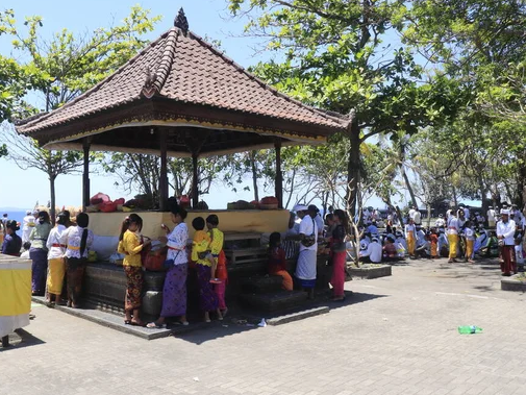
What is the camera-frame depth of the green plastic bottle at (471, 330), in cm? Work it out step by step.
Opposite edges: (457, 330), (482, 330)
True size parallel to the image plane ≈ 35.7 cm
Apparent size = 482 - 457 = 25 px
Focal length ≈ 480 px
Distance from the camera = focal length * true size / apparent size = 480 * 35.7 / 25 = 685.4 cm
